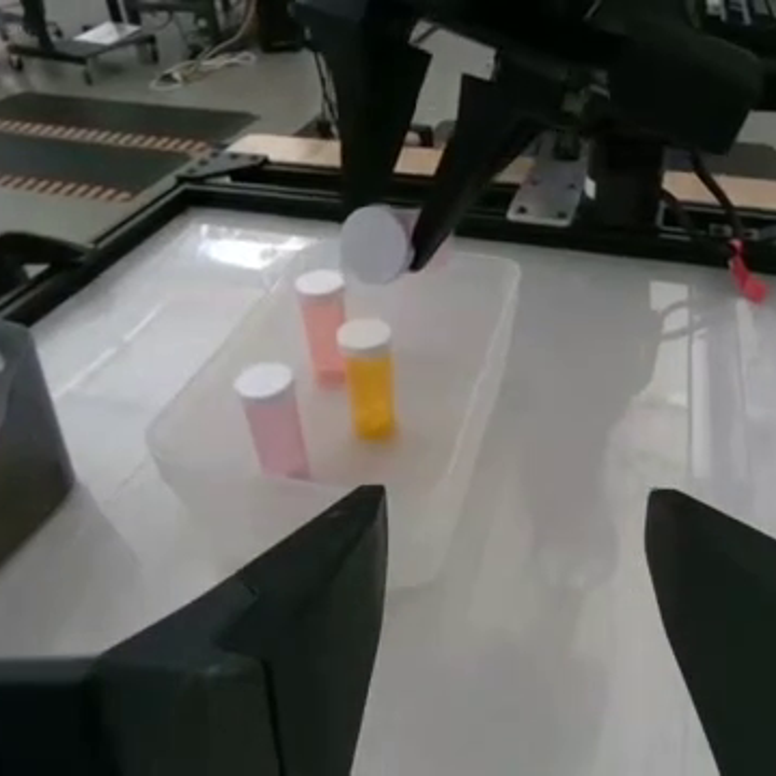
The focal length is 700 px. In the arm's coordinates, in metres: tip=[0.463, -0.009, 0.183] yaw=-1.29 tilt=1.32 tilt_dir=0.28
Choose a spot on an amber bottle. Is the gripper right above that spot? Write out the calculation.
Amber bottle: pixel (371, 378)
Where the gripper would land: below the picture
Error right in the picture ≈ -0.050 m
Error up in the picture ≈ 0.206 m
Picture right, in the arm's axes = (cos(yaw), sin(yaw)) = (cos(-1.29), sin(-1.29)) = (0.277, -0.961)
Picture up, in the arm's axes = (-sin(yaw), cos(yaw)) = (0.961, 0.277)
Move = error right × picture right + error up × picture up = -0.050 × (0.277, -0.961) + 0.206 × (0.961, 0.277) = (0.184, 0.105) m
New position = tip + move = (0.463, -0.009) + (0.184, 0.105) = (0.647, 0.096) m
Distance to move = √(0.184² + 0.105²) = 0.212 m
Lined up (within 0.02 m)? 0.212 ≥ 0.02, so no
